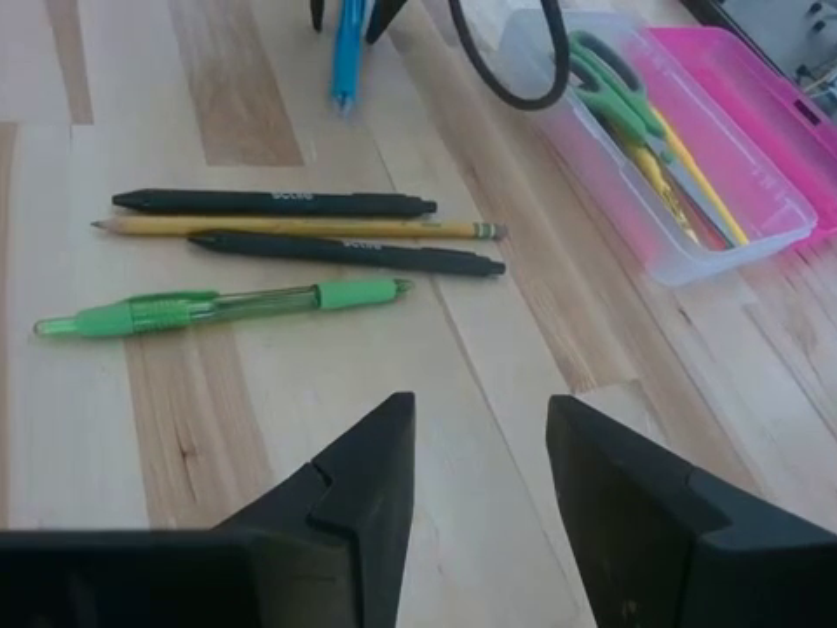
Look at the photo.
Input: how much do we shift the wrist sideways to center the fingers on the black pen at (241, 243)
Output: About 0.09 m to the left.
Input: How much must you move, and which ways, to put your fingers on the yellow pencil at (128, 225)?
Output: Shift 0.13 m to the left, 0.01 m up and 0.13 m forward.
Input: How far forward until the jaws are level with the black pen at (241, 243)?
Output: Around 0.14 m forward.
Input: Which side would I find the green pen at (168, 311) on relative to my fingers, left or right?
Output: It's left for the green pen at (168, 311).
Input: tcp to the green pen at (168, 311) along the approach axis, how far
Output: It's 0.10 m.
